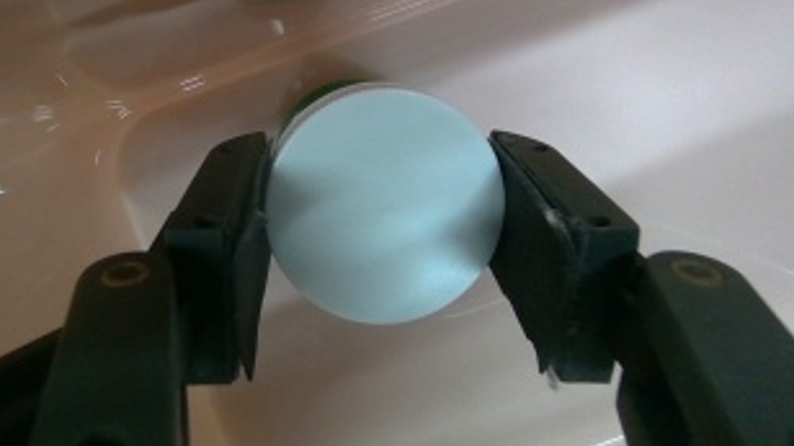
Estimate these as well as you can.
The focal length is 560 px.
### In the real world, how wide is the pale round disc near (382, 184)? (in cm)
Best guess: 3.8 centimeters.

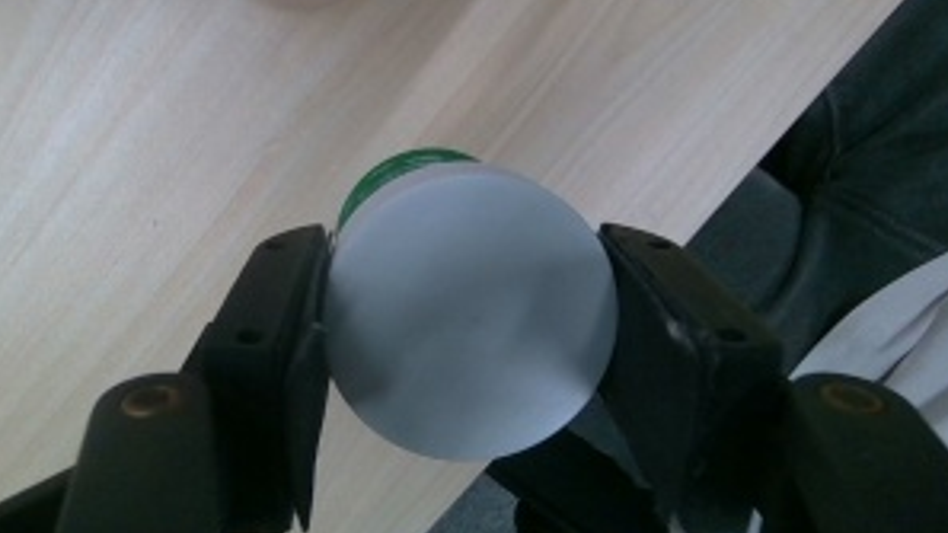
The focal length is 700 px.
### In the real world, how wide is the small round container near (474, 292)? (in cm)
Best guess: 3.9 centimeters.

